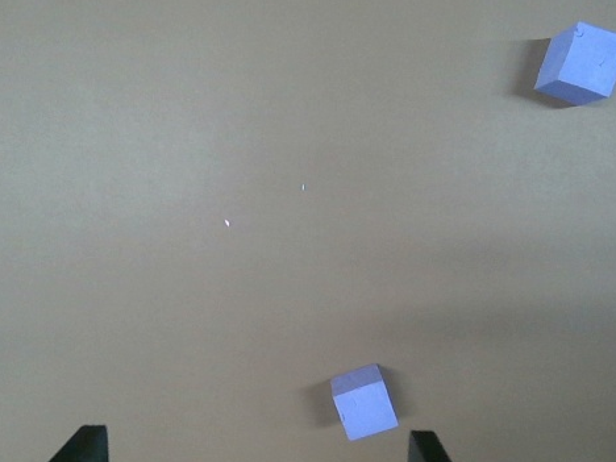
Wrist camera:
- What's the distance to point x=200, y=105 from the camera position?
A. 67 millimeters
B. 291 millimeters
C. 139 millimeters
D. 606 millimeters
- D
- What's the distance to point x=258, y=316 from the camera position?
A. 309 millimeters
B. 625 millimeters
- B
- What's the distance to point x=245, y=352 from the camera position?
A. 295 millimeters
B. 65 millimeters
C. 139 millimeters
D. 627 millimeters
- D
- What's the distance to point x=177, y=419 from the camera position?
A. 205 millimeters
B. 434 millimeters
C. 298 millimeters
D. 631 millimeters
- D
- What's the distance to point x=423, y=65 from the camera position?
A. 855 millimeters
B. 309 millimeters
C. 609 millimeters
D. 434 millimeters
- C
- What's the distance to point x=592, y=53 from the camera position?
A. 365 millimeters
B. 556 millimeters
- B
